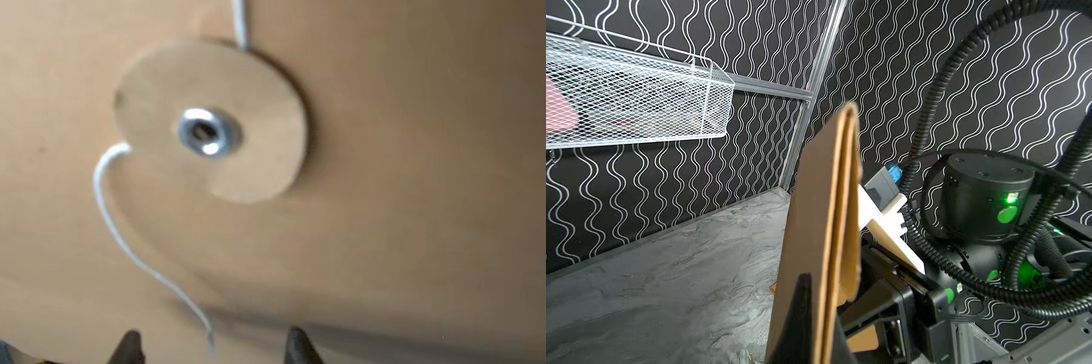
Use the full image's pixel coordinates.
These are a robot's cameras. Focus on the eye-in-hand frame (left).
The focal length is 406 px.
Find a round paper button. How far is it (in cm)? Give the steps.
Pixel: (211, 125)
Edges: (118, 86), (306, 148)
Apparent span = sqrt((306 - 118)**2 + (148 - 86)**2) = 198 px
Actual span ~ 2.8 cm
Depth = focal length * actual span / apparent span = 406 * 2.8 / 198 = 5.7 cm
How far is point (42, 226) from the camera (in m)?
0.099
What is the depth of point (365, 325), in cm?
9.8
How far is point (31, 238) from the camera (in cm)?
10.6
